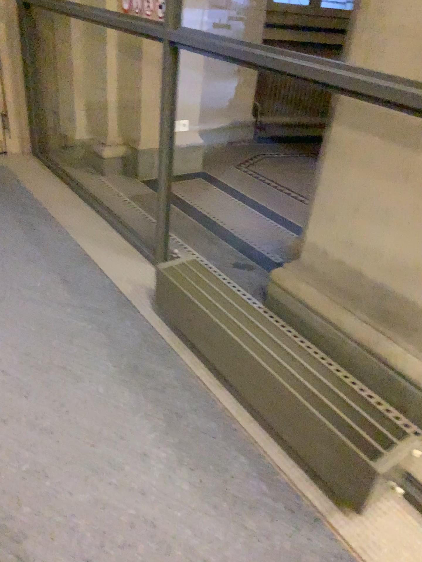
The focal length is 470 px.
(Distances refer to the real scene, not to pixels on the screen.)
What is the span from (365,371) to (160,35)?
168 centimetres

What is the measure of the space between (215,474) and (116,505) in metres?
0.32

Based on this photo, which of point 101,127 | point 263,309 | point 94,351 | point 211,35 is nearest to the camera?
point 211,35

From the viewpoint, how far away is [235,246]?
286 cm

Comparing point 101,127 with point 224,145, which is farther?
point 224,145

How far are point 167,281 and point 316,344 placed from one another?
76 cm

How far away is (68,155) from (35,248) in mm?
1470

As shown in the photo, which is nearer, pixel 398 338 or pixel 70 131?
pixel 398 338

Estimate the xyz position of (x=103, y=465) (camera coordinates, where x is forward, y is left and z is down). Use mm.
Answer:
(1487, 341, 609)

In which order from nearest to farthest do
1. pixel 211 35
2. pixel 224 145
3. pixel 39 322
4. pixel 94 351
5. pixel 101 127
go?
pixel 211 35, pixel 94 351, pixel 39 322, pixel 101 127, pixel 224 145

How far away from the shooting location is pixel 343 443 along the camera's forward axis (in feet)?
4.31

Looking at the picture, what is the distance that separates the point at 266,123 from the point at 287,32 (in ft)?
2.71

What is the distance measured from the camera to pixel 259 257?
9.15 feet

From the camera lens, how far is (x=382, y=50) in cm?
162

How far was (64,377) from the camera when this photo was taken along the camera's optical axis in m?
1.79

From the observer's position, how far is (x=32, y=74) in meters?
3.69

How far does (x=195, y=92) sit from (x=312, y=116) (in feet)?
5.92

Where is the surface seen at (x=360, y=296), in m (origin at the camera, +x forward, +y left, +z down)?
(1.98, -0.64, 0.09)

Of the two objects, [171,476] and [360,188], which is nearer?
[171,476]

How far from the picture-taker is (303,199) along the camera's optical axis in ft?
11.9

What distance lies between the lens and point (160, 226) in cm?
236

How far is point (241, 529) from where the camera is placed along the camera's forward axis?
4.43ft

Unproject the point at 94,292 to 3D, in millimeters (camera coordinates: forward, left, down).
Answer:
(2309, 573, 85)
